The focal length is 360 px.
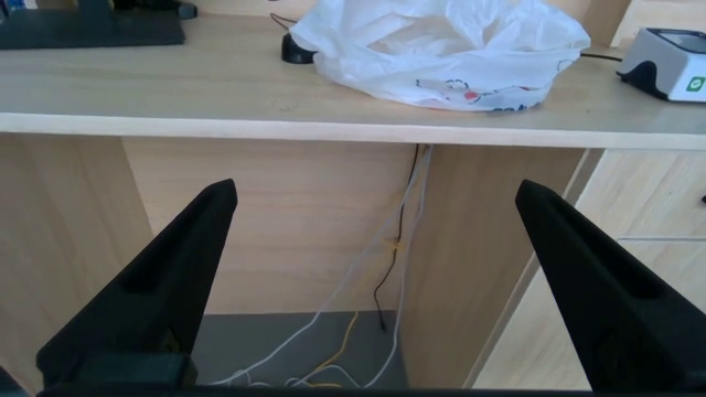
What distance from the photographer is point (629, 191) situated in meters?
0.437

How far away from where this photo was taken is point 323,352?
115.8 centimetres

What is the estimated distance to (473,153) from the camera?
666 mm

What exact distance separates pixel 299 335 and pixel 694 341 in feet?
3.969

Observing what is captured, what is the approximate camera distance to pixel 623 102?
451mm

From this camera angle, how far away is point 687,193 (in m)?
0.447

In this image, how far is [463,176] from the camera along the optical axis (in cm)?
70.8

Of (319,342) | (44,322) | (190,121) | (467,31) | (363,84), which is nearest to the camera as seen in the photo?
(190,121)

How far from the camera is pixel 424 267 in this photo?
0.942 meters

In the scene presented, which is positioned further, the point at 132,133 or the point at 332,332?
the point at 332,332

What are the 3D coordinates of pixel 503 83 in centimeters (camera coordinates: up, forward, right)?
(13.1, 38.2, 16.3)

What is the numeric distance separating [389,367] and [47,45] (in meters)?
1.111

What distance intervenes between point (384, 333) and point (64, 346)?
1.214 meters

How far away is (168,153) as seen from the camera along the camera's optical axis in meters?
0.853

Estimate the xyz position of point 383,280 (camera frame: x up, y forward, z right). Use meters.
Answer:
(-0.242, 1.166, 0.105)

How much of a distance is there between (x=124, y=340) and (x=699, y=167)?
1.899ft

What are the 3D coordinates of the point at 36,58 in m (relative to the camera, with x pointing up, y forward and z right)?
(0.182, 0.441, -0.386)

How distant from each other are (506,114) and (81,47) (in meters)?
0.555

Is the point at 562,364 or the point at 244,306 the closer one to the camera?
the point at 562,364

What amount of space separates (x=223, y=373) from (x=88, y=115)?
38.66 inches

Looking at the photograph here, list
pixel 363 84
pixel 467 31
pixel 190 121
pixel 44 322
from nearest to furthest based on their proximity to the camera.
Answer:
pixel 190 121 → pixel 363 84 → pixel 467 31 → pixel 44 322

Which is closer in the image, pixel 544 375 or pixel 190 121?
pixel 190 121

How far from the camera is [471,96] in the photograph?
37.8 cm
